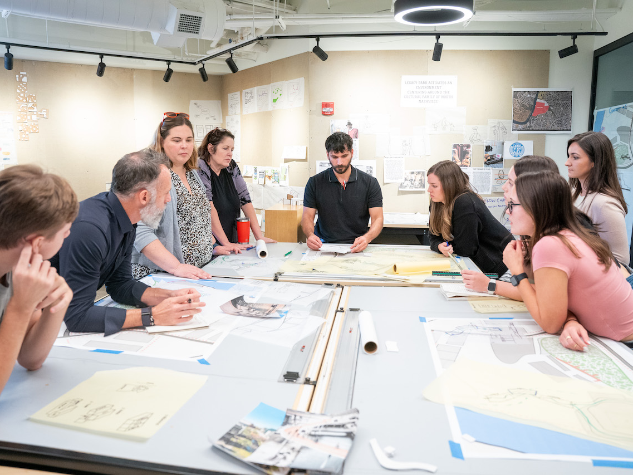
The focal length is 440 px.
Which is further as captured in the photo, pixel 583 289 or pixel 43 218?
pixel 583 289

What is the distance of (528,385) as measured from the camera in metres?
1.20

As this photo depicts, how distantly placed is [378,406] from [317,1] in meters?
5.02

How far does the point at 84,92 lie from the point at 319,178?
3531 mm

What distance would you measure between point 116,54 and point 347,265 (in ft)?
12.4

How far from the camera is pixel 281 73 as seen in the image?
5148 millimetres

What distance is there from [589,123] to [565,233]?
386 centimetres

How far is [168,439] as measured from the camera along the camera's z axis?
0.96 metres

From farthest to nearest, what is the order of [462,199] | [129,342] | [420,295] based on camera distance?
[462,199] → [420,295] → [129,342]

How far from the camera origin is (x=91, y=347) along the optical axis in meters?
1.38

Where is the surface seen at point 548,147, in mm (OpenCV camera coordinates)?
(2489, -970, 4841)

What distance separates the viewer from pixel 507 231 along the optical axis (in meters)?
2.74

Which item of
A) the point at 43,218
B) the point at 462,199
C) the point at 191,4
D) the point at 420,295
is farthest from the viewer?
the point at 191,4

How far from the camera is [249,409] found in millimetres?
1072

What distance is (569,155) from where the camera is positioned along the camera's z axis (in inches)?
98.5

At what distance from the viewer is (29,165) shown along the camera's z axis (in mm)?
1044

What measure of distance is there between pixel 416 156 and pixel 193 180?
300cm

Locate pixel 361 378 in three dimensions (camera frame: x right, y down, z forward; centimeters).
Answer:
(12, 39, 125)

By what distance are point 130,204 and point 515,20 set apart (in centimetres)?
440

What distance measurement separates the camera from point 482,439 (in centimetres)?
97

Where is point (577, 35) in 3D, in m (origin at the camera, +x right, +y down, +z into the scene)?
(2.57, -1.99, 4.45)

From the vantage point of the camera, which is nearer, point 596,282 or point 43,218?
point 43,218

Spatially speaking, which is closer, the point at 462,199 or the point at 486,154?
the point at 462,199
